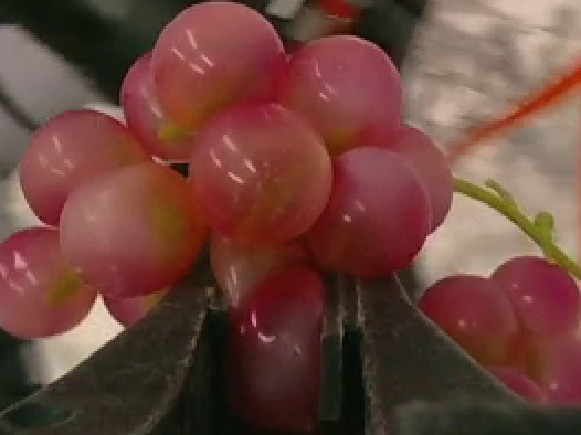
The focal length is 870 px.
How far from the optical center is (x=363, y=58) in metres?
0.13

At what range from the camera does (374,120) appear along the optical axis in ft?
0.42

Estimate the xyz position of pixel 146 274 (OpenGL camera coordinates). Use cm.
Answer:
(-2.0, -0.8, -12.3)

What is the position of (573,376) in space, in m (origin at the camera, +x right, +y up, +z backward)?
(0.044, -0.024, -0.135)

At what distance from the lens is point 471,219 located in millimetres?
534

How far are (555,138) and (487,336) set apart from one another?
42.3 cm

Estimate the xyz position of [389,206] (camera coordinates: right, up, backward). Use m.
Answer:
(0.014, 0.002, -0.119)

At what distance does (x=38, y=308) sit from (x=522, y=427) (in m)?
0.12

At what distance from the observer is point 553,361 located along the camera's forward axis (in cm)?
13.5

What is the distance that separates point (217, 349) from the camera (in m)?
0.09

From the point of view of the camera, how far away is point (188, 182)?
0.413 feet

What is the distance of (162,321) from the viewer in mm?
101

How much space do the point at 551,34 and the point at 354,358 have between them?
0.52m

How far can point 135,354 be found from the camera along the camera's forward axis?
0.302 feet

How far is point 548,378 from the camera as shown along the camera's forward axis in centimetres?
13.4

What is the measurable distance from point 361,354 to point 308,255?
0.106 ft
